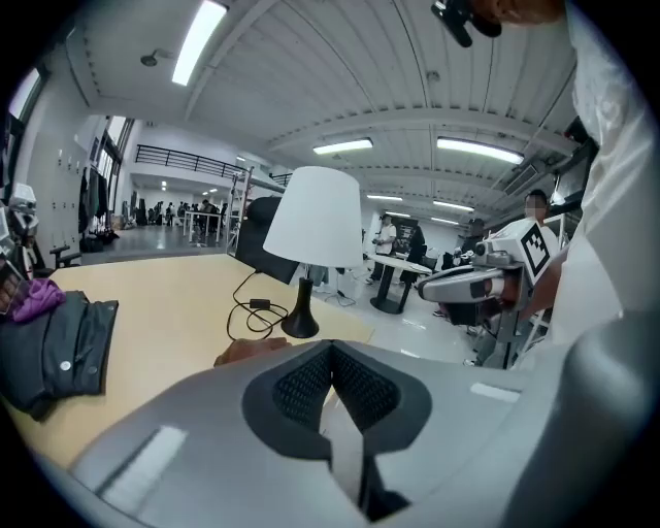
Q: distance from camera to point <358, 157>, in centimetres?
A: 329.1 centimetres
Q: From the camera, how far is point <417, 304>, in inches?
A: 104.7 inches
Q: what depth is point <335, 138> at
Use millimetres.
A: 2571 millimetres
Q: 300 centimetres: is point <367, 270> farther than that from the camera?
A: yes
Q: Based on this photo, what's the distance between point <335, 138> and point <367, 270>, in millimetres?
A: 3619 millimetres
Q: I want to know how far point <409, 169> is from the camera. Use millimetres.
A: 3221 millimetres
